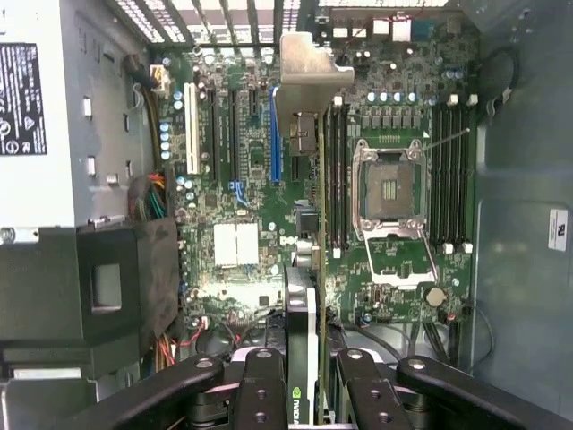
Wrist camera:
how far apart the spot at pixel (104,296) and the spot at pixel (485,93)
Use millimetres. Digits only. 370
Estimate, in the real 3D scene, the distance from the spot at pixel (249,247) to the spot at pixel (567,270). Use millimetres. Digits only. 255
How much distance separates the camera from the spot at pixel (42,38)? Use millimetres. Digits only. 197
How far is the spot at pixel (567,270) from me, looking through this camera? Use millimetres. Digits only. 245
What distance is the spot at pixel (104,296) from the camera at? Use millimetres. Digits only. 225
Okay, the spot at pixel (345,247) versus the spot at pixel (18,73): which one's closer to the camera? spot at pixel (18,73)
